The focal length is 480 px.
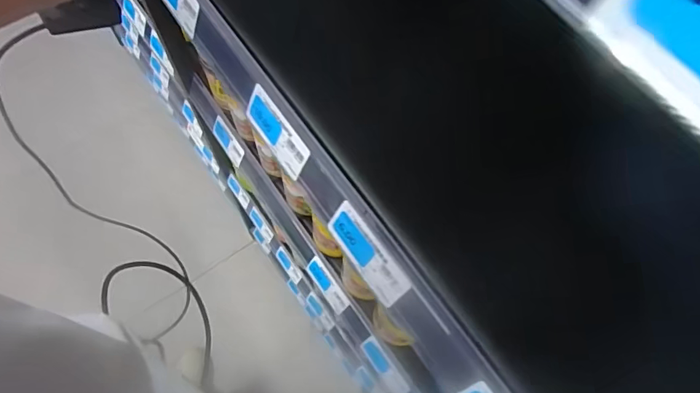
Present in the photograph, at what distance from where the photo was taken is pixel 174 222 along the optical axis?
1550mm

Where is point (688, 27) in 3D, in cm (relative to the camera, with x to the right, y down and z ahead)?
(5.0, -2.5, 7.2)

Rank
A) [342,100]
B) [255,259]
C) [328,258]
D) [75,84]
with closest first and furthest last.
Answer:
[342,100] → [328,258] → [255,259] → [75,84]

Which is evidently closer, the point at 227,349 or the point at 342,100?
the point at 342,100

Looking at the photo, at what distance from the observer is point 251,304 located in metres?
1.44

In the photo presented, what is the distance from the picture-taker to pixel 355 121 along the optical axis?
538 millimetres

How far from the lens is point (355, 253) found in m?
0.37

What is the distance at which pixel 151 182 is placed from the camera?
1589 mm

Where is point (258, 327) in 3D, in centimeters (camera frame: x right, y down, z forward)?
(-27.4, 39.1, 143.1)

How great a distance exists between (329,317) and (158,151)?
37.49 inches

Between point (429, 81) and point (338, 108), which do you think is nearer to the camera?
point (429, 81)

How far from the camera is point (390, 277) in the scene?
13.75 inches

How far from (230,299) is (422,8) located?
49.34 inches

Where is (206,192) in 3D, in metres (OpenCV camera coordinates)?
(-0.446, -0.012, 1.495)

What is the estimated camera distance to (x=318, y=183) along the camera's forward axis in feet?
1.26

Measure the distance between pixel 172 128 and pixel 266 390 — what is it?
90.7 cm

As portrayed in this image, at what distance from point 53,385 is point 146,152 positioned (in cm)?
147.7

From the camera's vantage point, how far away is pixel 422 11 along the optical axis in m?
0.39

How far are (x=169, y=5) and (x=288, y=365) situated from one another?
1.11 m

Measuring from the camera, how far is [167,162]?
61.92 inches

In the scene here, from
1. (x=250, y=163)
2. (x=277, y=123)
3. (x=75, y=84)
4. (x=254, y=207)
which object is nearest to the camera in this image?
(x=277, y=123)

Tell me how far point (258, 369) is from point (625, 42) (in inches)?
57.78

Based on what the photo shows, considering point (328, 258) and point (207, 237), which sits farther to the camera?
point (207, 237)
